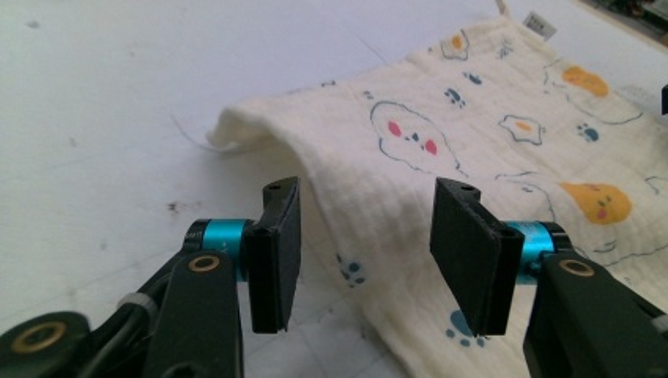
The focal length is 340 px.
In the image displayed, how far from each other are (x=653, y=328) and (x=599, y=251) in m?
0.14

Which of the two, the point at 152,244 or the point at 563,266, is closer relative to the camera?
the point at 563,266

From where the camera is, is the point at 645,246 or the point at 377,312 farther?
the point at 645,246

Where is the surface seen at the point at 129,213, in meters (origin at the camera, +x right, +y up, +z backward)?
(-0.081, -0.010, -0.134)

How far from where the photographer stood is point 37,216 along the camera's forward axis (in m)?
0.13

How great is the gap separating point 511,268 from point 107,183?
149 millimetres

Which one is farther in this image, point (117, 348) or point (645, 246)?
point (645, 246)

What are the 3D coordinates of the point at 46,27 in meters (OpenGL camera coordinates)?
(-0.165, 0.093, -0.195)

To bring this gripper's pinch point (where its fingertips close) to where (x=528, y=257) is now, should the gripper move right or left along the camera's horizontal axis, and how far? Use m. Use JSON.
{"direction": "right", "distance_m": 0.035}

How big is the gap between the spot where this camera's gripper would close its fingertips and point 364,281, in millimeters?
24

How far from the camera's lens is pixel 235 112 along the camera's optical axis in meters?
0.15

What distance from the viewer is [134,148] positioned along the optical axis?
0.15m

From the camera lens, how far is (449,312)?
117 millimetres

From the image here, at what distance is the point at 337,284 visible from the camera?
124 millimetres

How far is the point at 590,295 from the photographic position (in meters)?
0.06

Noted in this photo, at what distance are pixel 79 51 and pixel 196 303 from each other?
20.0 cm

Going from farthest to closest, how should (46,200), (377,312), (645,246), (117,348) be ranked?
1. (645,246)
2. (46,200)
3. (377,312)
4. (117,348)

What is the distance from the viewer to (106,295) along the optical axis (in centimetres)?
11.5

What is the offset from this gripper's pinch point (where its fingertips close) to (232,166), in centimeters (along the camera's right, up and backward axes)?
(-5.7, 1.8, -4.5)

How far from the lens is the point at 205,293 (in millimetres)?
61

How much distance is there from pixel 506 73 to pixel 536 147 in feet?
0.26

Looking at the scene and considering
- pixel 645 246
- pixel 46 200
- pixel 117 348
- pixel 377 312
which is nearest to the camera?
pixel 117 348

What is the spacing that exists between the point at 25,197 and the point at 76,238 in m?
0.03

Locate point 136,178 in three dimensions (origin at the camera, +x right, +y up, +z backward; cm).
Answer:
(-8.4, 0.4, -14.5)

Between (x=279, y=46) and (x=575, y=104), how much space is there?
0.22 meters

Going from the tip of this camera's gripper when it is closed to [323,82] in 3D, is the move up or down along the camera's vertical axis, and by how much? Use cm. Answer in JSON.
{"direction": "up", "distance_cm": 7.2}

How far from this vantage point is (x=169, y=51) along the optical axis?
20.3 centimetres
